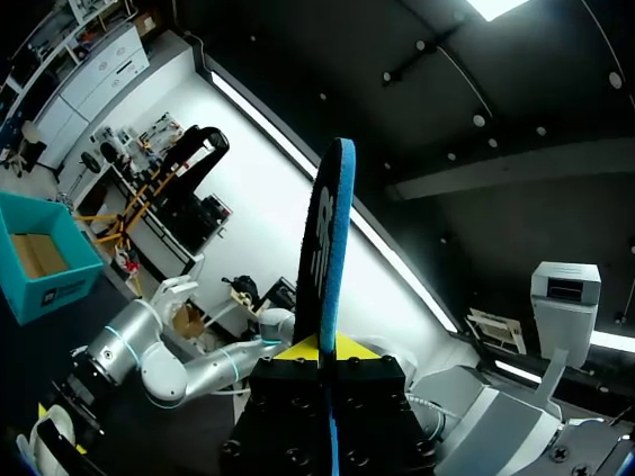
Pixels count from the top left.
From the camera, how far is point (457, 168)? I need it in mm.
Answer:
1855
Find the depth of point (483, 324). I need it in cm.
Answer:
280.3
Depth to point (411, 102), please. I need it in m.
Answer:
2.047
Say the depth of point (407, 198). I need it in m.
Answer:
2.950
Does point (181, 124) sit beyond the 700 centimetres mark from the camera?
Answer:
Nope.
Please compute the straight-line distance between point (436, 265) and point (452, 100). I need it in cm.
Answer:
263.3
